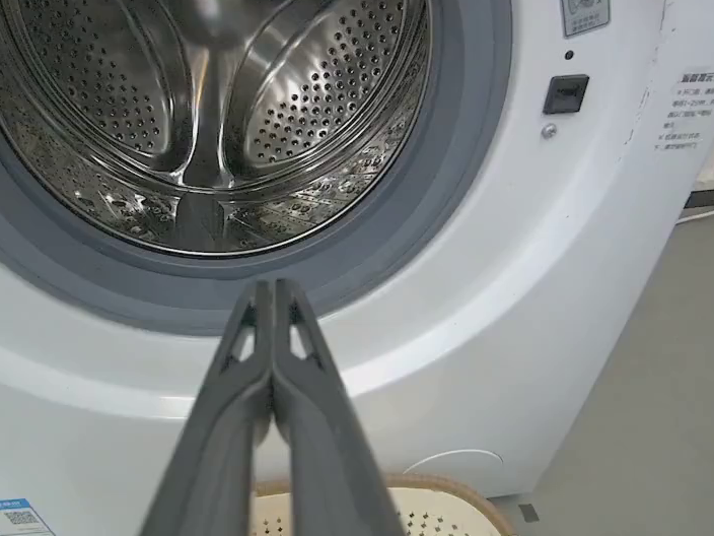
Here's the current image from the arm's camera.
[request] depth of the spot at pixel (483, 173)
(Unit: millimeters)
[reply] ~334 mm
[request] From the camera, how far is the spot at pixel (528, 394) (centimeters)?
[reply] ~46.0 cm
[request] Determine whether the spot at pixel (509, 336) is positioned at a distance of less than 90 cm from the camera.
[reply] yes
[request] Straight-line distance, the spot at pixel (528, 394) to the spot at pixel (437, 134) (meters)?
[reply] ~0.258 m
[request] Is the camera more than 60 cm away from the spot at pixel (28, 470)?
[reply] no
